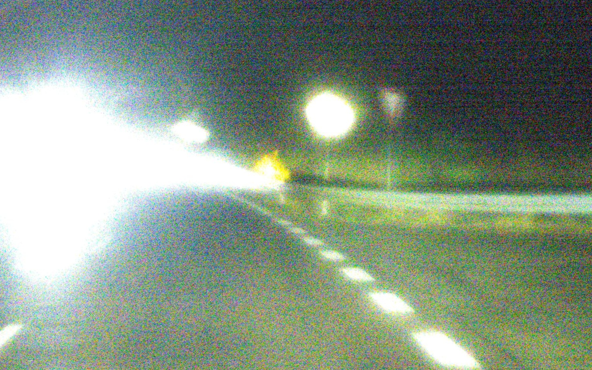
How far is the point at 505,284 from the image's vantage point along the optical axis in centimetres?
1585

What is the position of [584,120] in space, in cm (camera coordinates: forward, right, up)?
(3473, 747, 167)

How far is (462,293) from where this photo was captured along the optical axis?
46.8 feet

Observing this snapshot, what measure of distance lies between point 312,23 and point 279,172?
4246 millimetres

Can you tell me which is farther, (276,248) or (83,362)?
(276,248)

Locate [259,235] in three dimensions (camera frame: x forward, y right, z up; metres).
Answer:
(36.76, -1.01, -1.40)

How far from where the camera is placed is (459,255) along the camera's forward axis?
19.3m

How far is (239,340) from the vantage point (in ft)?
35.0

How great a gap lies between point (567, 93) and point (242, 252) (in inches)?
390

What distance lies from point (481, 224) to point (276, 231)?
12232 millimetres

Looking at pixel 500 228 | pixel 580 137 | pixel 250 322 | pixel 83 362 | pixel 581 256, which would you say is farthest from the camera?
pixel 580 137

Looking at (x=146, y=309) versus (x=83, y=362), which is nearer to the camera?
(x=83, y=362)

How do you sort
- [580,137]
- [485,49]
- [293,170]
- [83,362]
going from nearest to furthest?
[83,362]
[580,137]
[485,49]
[293,170]

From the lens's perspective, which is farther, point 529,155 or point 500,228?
point 529,155

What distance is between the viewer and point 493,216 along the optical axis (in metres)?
30.3

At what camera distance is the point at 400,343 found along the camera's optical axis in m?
10.4

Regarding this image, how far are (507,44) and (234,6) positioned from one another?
7.49m

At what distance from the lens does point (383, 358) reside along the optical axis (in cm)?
994

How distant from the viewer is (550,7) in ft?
106

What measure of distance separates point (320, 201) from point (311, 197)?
285 mm

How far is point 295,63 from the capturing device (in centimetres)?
3669

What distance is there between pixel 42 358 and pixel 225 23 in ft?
90.3

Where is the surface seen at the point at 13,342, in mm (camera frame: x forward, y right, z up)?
(10621, -2255, -1248)
